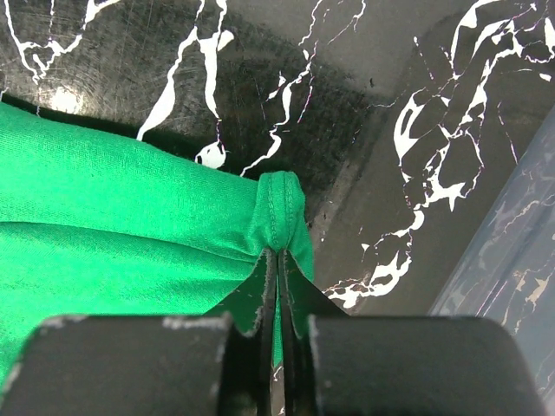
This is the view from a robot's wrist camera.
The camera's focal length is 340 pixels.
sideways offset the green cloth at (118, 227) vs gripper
Left: 0.066 m.

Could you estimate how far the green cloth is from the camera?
0.141 m.

